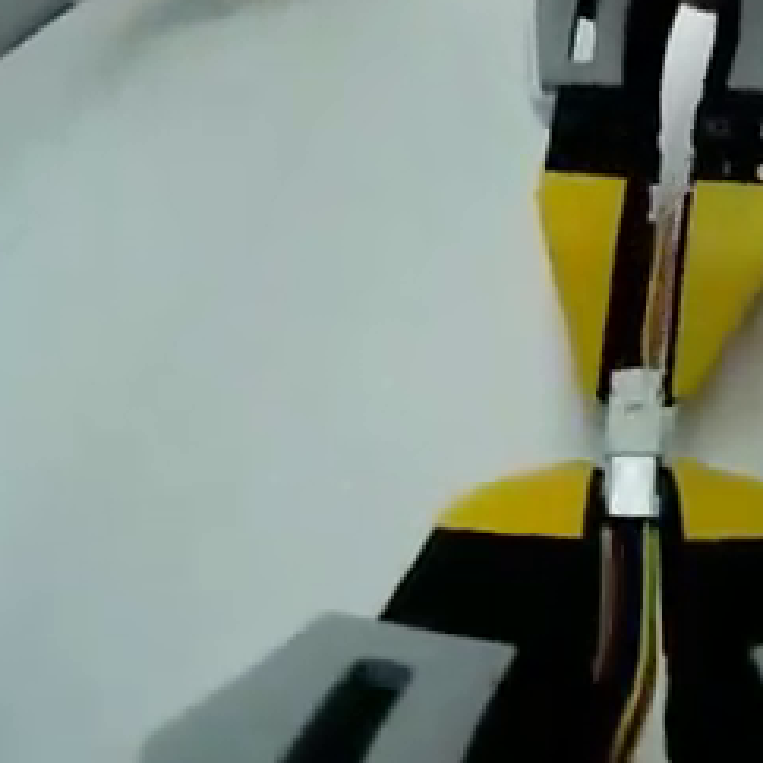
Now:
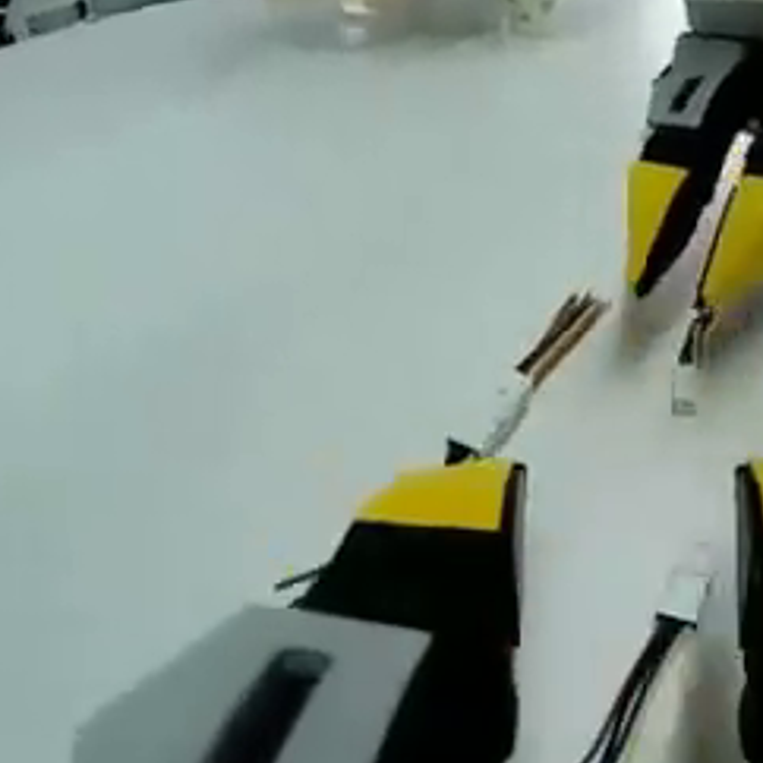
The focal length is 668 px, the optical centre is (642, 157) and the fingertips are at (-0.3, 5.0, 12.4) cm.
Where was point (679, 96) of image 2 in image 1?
[576, 14]
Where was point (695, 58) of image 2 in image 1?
out of view
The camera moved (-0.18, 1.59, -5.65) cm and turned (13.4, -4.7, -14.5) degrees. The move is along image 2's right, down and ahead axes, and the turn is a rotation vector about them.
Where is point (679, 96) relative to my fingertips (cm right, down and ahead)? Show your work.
In image 1: (576, 14)
Lens distortion: too large to triangulate
Depth by eye ≈ 26.1 cm
Right of the camera = (x − centre x) × depth ÷ focal length = (679 − 642) × 26.1 ÷ 668 = 1.4 cm
Down from the camera = (y − centre y) × depth ÷ focal length = (96 − 157) × 26.1 ÷ 668 = -2.4 cm
From the fingertips = (right, down, depth) − fingertips = (1.4, -2.4, 26.1) − (-0.3, 5.0, 12.4) = (1.7, -7.4, 13.7) cm
If I closed now, would that point be between the fingertips? no
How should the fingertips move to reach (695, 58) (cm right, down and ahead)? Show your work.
In image 1: out of view, so can't triangulate
Depth by eye ≈ 27.5 cm
Right of the camera = (x − centre x) × depth ÷ focal length = (695 − 642) × 27.5 ÷ 668 = 2.2 cm
Down from the camera = (y − centre y) × depth ÷ focal length = (58 − 157) × 27.5 ÷ 668 = -4.1 cm
From the fingertips = (right, down, depth) − fingertips = (2.2, -4.1, 27.5) − (-0.3, 5.0, 12.4) = (2.5, -9.1, 15.1) cm
If I closed now, would that point be between the fingertips? no
